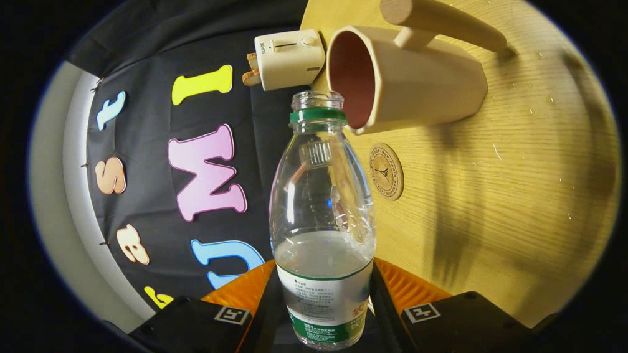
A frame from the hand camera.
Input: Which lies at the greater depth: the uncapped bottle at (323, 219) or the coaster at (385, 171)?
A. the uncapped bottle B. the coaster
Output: B.
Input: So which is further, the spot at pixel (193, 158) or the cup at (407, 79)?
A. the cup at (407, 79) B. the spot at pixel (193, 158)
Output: B.
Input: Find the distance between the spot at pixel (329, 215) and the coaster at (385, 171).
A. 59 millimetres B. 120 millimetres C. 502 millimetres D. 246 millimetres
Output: D.
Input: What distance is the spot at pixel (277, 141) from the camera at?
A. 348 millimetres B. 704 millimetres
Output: B.
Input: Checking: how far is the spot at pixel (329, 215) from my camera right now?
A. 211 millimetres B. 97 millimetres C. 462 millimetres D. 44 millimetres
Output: B.
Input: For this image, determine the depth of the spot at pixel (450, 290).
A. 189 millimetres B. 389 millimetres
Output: A.
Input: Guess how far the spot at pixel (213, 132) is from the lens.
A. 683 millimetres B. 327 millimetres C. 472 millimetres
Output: A.
